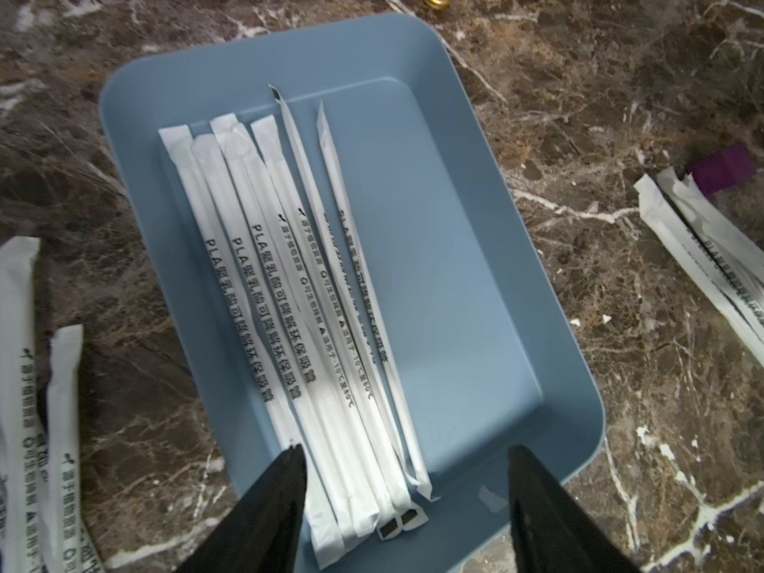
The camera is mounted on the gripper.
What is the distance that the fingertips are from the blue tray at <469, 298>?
Around 5.4 in, I'd say.
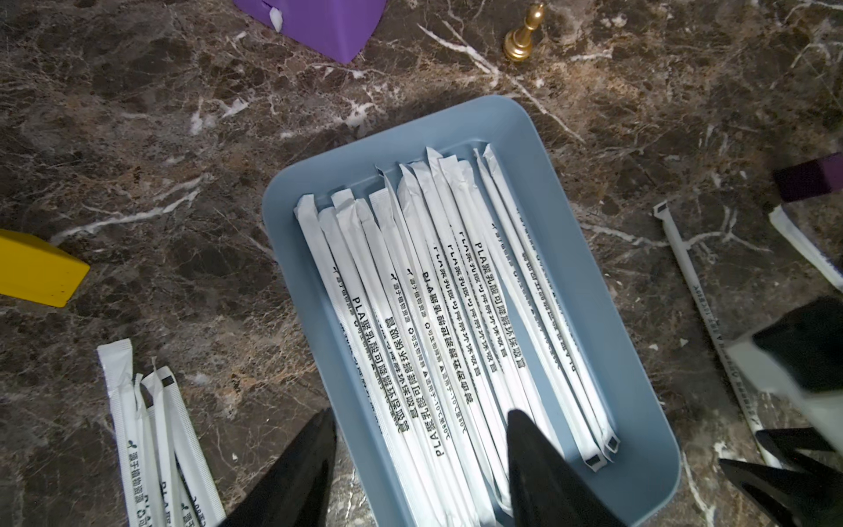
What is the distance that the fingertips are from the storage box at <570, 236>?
Around 6.6 in, I'd say.
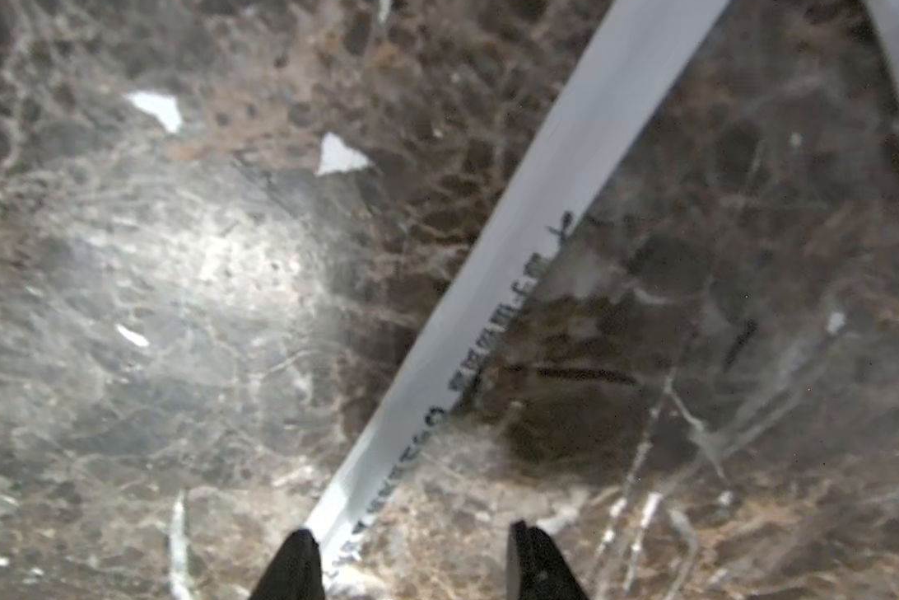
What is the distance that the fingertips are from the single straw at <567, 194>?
Around 2.4 in, I'd say.
